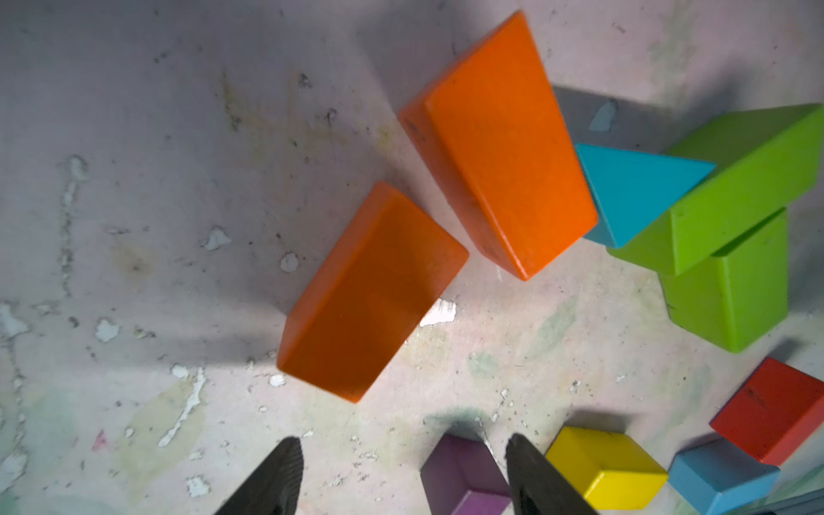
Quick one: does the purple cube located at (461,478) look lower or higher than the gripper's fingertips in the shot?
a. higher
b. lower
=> b
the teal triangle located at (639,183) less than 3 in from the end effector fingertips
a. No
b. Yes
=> a
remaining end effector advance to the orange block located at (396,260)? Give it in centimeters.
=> 0.9 cm
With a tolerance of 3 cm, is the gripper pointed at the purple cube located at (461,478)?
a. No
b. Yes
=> a
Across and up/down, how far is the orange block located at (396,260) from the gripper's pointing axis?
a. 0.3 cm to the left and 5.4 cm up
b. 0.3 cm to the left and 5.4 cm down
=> a
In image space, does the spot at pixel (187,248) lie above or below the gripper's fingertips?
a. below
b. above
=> b
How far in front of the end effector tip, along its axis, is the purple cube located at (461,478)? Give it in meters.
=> 0.015 m
